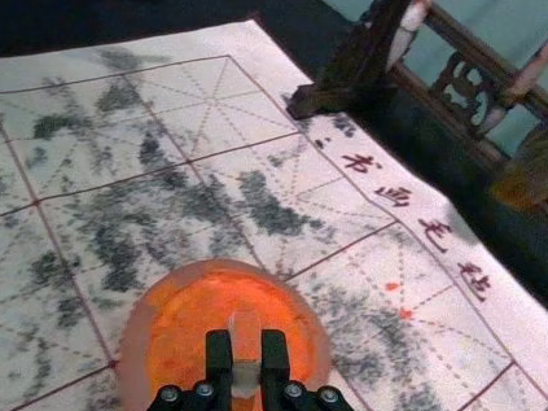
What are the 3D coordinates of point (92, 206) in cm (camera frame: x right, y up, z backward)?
(-10.3, -0.1, -28.2)

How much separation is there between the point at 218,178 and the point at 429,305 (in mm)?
145

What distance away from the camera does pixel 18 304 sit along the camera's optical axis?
0.764ft

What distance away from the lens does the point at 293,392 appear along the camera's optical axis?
5.47 inches

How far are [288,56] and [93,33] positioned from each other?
16.8 cm

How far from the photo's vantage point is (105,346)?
0.768ft

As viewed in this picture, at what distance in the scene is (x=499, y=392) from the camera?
0.279m

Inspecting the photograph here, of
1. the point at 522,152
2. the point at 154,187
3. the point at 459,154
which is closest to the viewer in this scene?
the point at 522,152

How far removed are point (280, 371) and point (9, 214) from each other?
0.618ft

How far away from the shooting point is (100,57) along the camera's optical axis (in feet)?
1.223

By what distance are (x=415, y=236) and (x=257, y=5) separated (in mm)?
291

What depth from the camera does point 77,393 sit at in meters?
0.218

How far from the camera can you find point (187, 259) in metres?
0.279

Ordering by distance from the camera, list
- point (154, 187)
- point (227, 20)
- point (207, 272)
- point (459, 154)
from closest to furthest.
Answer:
point (207, 272), point (154, 187), point (459, 154), point (227, 20)

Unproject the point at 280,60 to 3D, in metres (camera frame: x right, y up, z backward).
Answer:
(0.005, 0.126, -0.439)

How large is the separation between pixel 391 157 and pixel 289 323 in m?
0.186

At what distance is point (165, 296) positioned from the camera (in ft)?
0.793

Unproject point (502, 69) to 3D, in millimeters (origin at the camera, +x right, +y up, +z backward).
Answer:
(131, 79, -306)

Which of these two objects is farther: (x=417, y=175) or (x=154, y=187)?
(x=417, y=175)

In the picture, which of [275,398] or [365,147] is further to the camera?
[365,147]

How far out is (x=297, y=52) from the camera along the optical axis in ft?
1.505

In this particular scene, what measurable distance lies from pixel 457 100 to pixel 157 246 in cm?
21.7

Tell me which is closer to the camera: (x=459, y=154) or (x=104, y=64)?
(x=104, y=64)
